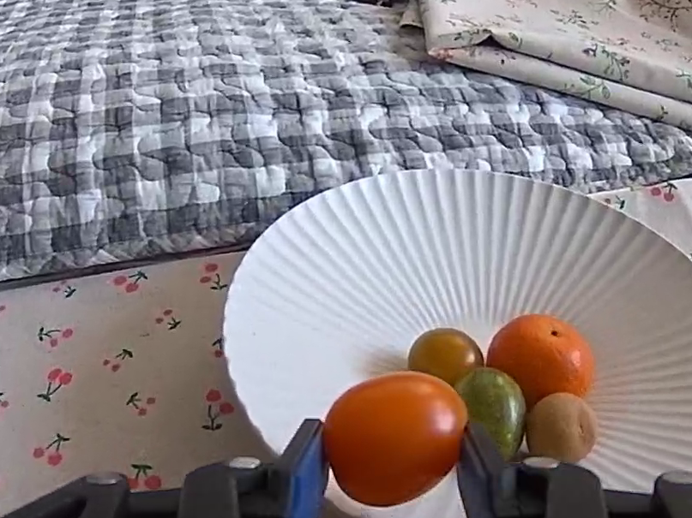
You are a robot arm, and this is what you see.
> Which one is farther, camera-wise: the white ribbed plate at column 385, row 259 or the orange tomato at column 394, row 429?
The white ribbed plate.
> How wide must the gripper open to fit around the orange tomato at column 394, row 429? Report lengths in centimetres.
3.5 centimetres.
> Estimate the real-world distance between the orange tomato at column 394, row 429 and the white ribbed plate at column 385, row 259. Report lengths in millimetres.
152 millimetres.
